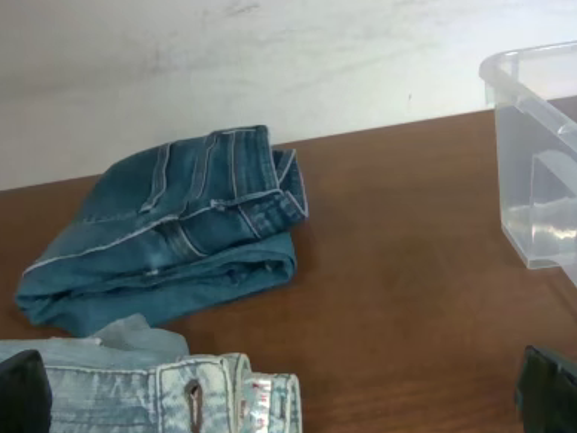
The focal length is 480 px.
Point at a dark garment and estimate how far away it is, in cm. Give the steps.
Location: (174, 244)
Edges: (21, 279), (302, 188)
Size in the image = √((302 − 21)² + (279 − 188)²) = 295 px
Actual size ≈ 23.5 cm
Distance = focal length × actual size ÷ size in the image = 480 × 23.5 ÷ 295 = 38.2 cm
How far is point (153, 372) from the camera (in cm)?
25.5
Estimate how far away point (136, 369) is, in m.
0.263
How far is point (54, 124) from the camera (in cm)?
61.8
